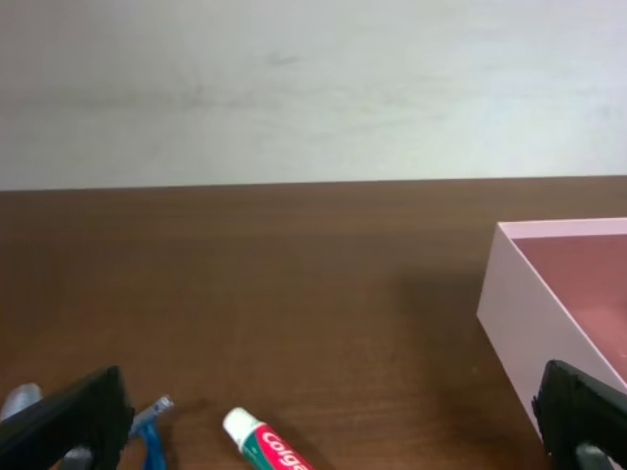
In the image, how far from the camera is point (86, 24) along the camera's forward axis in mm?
519

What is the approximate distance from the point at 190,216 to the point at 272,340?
0.840ft

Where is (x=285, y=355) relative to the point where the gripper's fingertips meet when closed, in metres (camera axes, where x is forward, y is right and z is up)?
(0.237, -0.026, -0.060)

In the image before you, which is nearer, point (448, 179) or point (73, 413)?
point (73, 413)

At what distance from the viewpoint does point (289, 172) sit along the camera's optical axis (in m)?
0.614

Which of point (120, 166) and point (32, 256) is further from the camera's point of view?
point (120, 166)

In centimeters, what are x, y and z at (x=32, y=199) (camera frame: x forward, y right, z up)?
(60.4, -38.8, 5.0)

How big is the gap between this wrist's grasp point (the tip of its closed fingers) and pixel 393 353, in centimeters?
24.8

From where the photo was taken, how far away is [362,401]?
11.49 inches

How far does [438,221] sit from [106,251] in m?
0.381

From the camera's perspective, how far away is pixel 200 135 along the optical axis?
0.587 meters

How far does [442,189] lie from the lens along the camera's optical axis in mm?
587

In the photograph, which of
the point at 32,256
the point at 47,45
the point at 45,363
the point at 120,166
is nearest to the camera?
the point at 45,363

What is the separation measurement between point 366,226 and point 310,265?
0.103 metres

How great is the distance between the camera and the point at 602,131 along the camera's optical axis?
0.579 m

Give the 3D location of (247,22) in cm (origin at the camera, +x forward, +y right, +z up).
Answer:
(51.8, -7.9, 25.7)

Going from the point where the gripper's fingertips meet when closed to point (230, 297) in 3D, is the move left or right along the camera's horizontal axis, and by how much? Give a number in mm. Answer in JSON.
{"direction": "left", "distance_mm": 81}

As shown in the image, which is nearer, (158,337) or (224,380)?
(224,380)

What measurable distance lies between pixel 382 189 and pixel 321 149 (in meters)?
0.101

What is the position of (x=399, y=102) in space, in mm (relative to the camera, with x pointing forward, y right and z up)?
(562, 115, 177)

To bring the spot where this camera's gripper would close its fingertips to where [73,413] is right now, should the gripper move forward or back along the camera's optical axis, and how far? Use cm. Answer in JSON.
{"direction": "back", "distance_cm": 1.7}

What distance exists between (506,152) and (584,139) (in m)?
0.113

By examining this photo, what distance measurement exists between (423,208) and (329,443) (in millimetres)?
347

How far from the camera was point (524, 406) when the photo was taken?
279mm

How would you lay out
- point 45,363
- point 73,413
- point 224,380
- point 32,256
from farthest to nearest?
point 32,256
point 45,363
point 224,380
point 73,413

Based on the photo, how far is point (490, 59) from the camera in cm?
53.4

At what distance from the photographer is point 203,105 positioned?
56.7 centimetres
